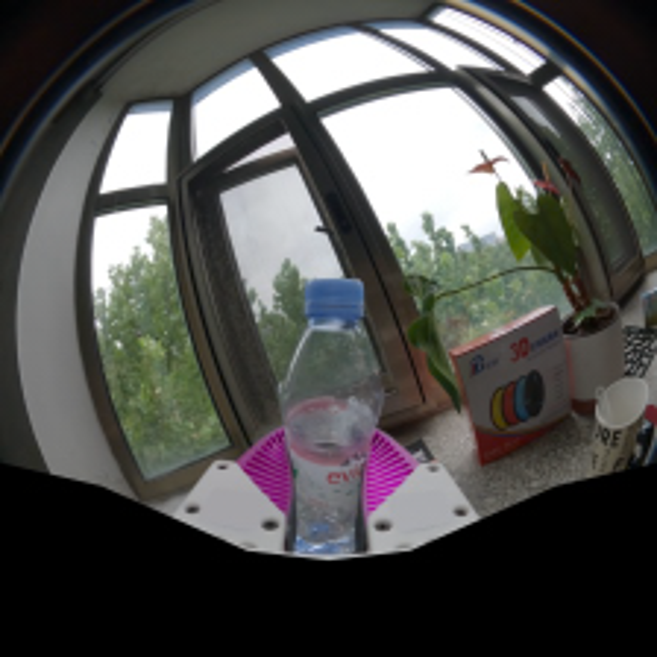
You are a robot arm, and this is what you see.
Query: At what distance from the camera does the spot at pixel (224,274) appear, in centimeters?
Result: 80.7 centimeters
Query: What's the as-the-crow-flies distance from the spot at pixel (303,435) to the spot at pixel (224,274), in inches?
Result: 32.2 inches
